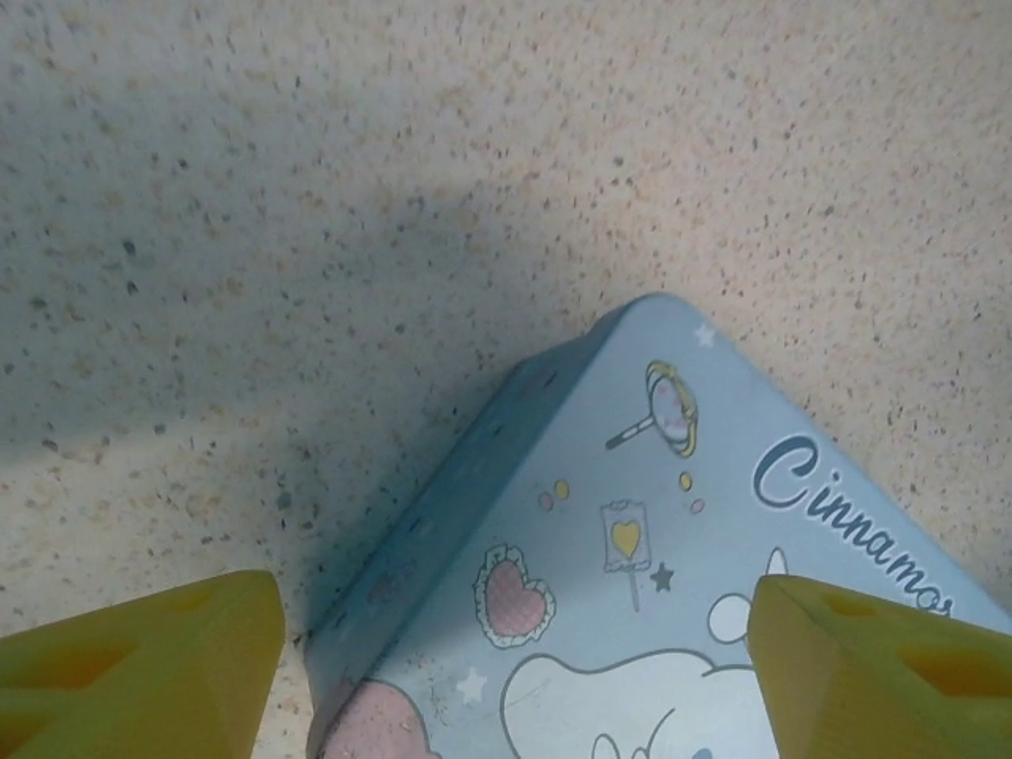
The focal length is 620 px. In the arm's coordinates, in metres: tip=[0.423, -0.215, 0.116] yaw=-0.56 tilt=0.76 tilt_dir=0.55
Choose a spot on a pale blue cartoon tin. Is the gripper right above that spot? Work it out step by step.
Pale blue cartoon tin: pixel (549, 609)
Where the gripper would land: (459, 582)
Error right in the image ≈ 0.020 m
Error up in the image ≈ -0.007 m
Image right, in the arm's axes = (cos(yaw), sin(yaw)) = (cos(-0.56), sin(-0.56)) = (0.847, -0.531)
Image up, in the arm's axes = (-sin(yaw), cos(yaw)) = (0.531, 0.847)
Move = error right × image right + error up × image up = 0.020 × (0.847, -0.531) + (-0.007) × (0.531, 0.847) = (0.013, -0.017) m
Goal = tip + move = (0.423, -0.215) + (0.013, -0.017) = (0.436, -0.232) m
Distance to move = √(0.013² + (-0.017)²) = 0.021 m
Lined up (within 0.02 m)? 0.021 ≥ 0.02, so no
